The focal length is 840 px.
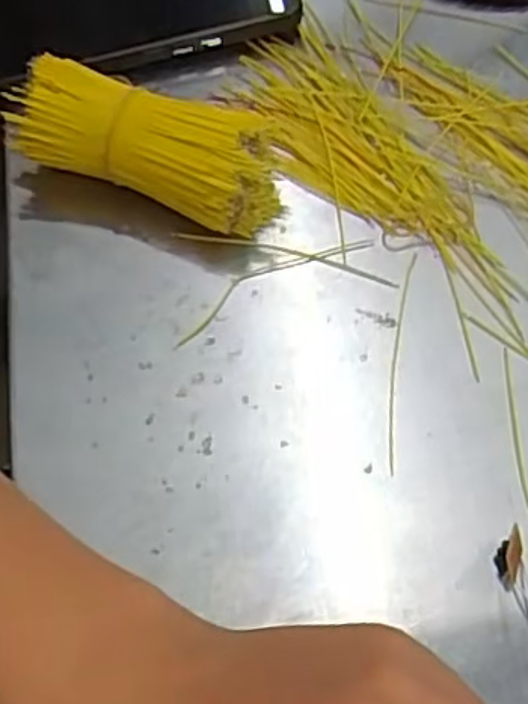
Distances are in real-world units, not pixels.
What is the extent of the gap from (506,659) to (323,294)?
0.15 metres

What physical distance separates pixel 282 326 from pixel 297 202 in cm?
6.1

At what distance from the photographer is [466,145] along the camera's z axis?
361 mm

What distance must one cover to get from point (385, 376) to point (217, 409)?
0.07 m

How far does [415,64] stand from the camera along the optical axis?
38.6 centimetres

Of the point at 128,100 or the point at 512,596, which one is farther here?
the point at 128,100

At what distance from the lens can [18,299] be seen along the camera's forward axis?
350mm

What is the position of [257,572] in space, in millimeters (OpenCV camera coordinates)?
(-2, 77, 294)

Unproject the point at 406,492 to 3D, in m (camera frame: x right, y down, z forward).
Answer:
(0.051, 0.051, 0.304)

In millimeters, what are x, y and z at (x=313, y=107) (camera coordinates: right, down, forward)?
(22, -110, 378)

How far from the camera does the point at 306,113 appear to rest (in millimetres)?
377

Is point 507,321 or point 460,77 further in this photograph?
point 460,77

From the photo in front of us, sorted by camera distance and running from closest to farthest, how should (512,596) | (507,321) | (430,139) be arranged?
(512,596) < (507,321) < (430,139)

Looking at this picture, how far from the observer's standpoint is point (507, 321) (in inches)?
12.97

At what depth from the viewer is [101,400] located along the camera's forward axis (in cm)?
32.8

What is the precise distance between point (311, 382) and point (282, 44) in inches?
6.87

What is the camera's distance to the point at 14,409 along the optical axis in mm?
324

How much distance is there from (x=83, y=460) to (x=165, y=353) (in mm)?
52

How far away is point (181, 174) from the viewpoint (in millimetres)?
334

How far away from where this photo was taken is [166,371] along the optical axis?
33.1 cm

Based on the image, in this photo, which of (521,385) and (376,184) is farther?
(376,184)

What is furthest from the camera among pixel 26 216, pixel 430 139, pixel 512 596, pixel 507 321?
pixel 26 216
